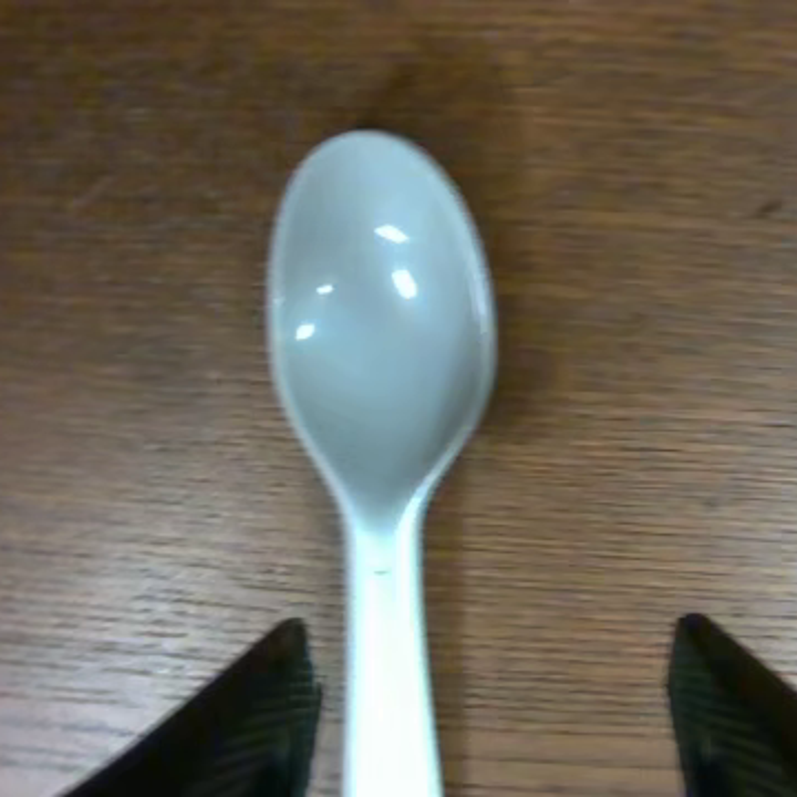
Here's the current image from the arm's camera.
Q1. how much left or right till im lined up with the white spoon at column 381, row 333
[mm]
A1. Left: 16 millimetres.

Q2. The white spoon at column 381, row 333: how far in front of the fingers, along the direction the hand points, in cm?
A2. 2.4 centimetres.

